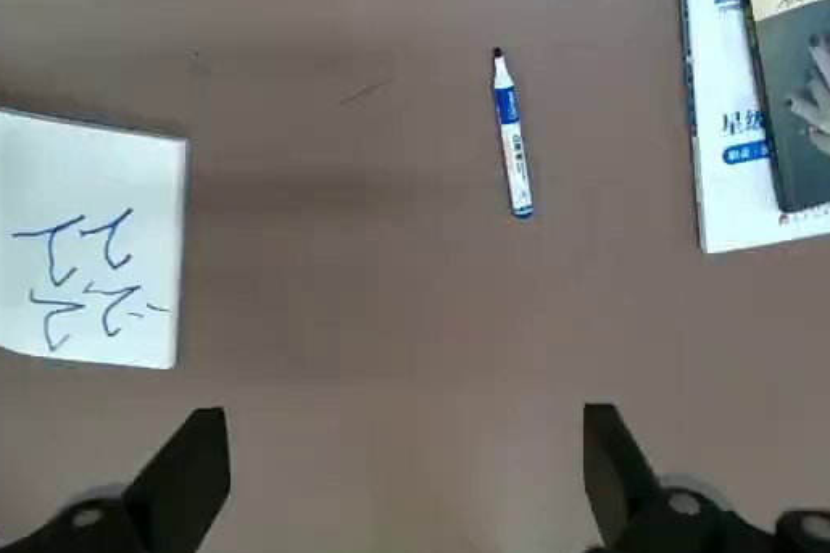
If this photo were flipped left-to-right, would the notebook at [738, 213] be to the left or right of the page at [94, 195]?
Left.

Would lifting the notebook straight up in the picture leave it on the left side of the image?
No.

